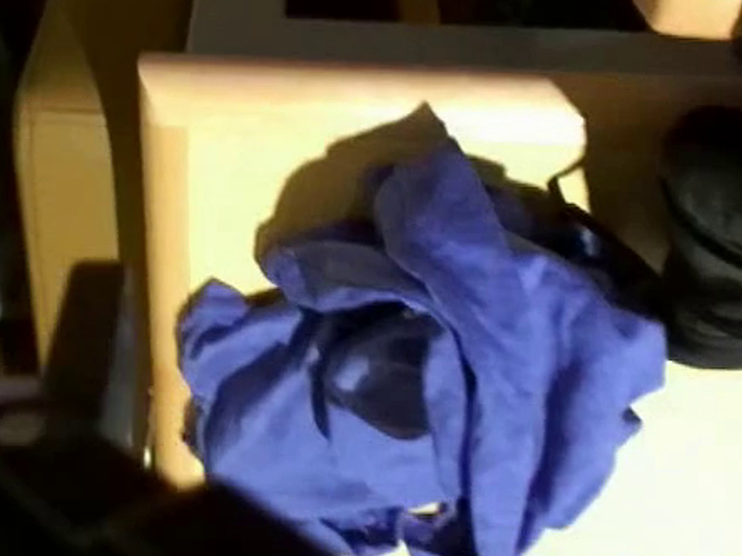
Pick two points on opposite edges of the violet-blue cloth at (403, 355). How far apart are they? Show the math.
Real size ≈ 16.7 cm
Edge pixels: (318, 230), (532, 543)
Size in the image = √((532 - 318)² + (543 - 230)²) = 379 px
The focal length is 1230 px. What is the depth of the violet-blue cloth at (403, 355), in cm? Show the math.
Distance = focal length · real size / size in the image = 1230 · 16.7 / 379 = 54.2 cm
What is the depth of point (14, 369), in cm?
118.1
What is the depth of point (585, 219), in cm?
57.5
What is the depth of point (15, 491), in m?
0.11
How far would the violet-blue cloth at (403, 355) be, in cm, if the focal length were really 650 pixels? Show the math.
Distance = focal length · real size / size in the image = 650 · 16.7 / 379 = 28.6 cm
